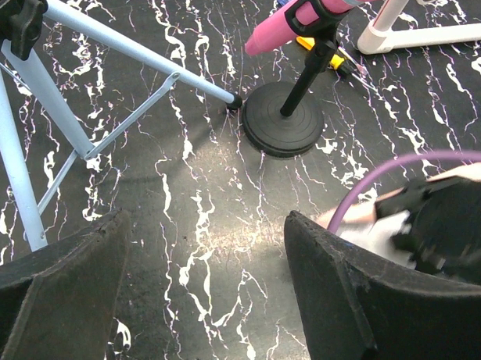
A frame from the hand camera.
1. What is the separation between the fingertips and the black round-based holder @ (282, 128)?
about 321 millimetres
